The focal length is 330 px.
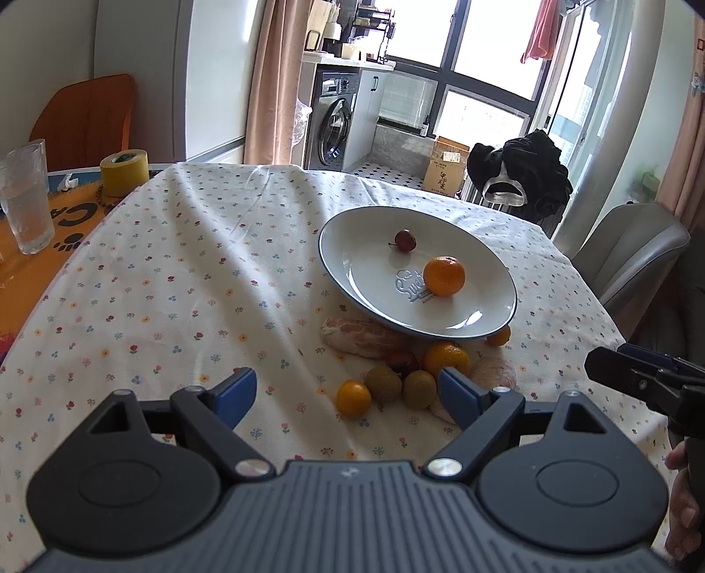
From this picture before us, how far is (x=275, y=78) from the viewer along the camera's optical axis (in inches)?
38.78

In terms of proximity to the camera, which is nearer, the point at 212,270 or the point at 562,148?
the point at 212,270

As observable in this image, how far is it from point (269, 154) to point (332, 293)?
1.069m

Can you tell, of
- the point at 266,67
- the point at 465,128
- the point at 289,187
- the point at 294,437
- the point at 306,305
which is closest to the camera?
the point at 294,437

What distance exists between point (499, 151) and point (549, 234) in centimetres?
41.8

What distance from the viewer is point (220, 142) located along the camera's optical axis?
0.972m

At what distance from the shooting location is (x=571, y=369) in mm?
288

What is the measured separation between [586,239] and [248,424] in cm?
142.2

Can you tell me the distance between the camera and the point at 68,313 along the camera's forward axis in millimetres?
217

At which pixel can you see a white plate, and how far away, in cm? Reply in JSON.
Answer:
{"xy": [353, 260], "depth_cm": 33.4}

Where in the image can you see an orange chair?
(84,119)

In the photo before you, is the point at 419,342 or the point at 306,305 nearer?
the point at 419,342

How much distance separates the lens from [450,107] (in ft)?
7.807

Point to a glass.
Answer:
(25, 199)

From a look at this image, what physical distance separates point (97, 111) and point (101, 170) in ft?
2.123

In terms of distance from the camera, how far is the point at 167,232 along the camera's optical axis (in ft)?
1.085

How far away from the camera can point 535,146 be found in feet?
3.429

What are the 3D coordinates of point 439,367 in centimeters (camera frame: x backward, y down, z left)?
(-22.8, 5.3, -6.6)

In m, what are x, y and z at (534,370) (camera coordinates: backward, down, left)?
(-0.279, 0.075, -0.182)

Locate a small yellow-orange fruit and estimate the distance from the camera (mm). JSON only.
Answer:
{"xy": [353, 398], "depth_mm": 209}

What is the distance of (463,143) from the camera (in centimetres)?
252.0

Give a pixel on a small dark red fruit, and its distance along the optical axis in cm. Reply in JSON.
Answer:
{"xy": [404, 240], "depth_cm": 36.1}

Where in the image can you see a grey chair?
(630, 256)
